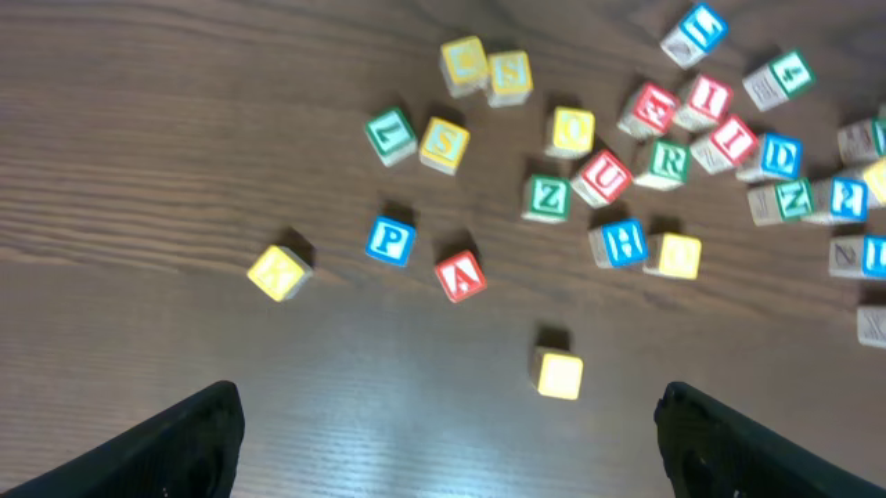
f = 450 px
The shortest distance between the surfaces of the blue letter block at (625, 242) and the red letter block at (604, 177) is 0.6 inches.
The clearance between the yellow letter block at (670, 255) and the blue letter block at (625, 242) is 0.5 inches.
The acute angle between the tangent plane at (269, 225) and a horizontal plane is 0 deg.
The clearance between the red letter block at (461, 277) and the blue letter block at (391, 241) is 0.8 inches.
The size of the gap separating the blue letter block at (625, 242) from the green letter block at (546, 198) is 1.1 inches.
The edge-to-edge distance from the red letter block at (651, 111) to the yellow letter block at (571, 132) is 1.2 inches.
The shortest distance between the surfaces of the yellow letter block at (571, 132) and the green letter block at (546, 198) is 0.9 inches.
